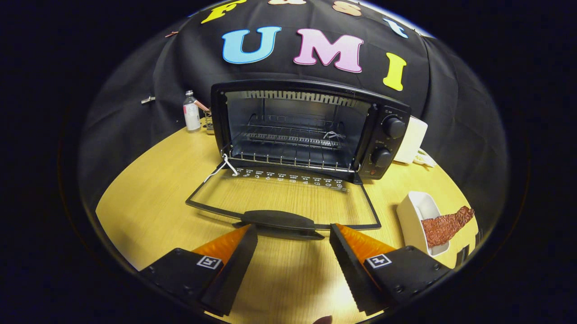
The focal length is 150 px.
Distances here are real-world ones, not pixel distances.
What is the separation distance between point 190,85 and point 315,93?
0.83 metres

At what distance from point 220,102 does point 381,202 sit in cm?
34.4

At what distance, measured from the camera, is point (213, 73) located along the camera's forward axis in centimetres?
53.6

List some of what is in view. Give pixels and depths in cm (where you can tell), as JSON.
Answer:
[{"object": "toaster oven", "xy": [310, 130]}, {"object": "white dish", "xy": [412, 216], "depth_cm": 14.9}, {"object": "food", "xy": [446, 225]}]

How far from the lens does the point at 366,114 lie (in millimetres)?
192

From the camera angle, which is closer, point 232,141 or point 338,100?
point 338,100

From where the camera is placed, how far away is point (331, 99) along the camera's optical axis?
18.8 cm

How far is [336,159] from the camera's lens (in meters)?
0.28

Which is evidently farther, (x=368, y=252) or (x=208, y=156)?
(x=208, y=156)

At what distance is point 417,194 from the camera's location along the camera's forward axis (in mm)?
178

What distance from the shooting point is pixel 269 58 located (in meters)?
0.52

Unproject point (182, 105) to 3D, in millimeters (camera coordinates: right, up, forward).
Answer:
(-660, 428, 615)

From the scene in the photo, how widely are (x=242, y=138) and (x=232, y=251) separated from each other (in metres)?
0.28

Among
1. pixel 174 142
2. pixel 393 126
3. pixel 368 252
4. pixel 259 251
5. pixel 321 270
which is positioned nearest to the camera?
pixel 368 252

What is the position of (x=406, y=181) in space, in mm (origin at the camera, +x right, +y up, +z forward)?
(285, -38, 290)

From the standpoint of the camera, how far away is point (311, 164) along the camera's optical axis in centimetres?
26.8

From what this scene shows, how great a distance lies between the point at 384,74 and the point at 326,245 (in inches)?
36.15

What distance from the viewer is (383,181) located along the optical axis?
286 millimetres
